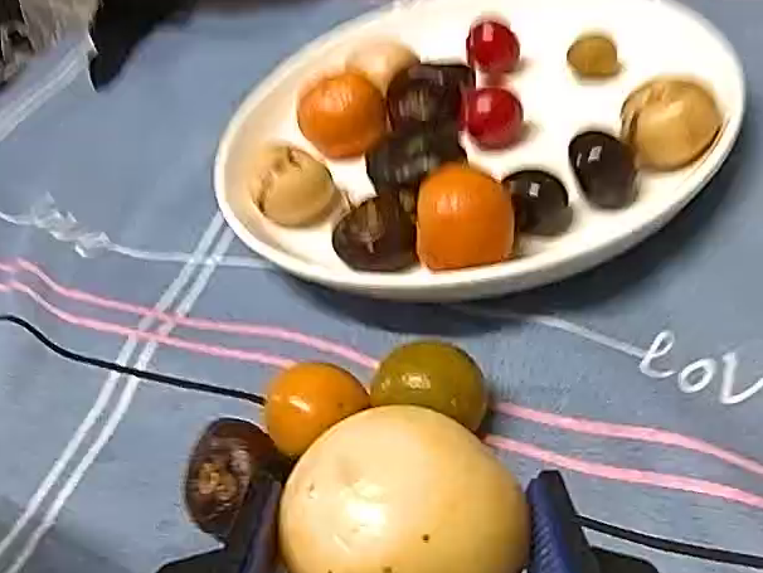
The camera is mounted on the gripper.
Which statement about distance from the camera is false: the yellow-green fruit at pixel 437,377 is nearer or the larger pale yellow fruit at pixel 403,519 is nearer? the yellow-green fruit is nearer
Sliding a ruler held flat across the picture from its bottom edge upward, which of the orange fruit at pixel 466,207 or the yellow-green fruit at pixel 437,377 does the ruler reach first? the yellow-green fruit
